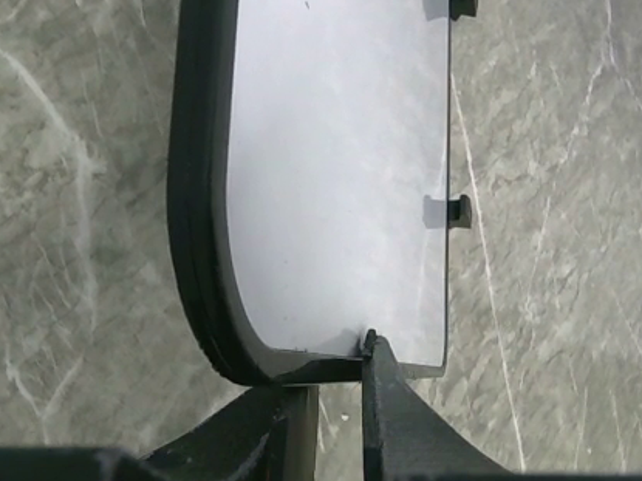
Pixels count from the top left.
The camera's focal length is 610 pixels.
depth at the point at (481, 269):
41.5 centimetres
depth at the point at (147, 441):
28.2 centimetres
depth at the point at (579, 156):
49.3 centimetres
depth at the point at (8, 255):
26.1 centimetres
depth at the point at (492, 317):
41.6 centimetres
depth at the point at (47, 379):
26.3 centimetres
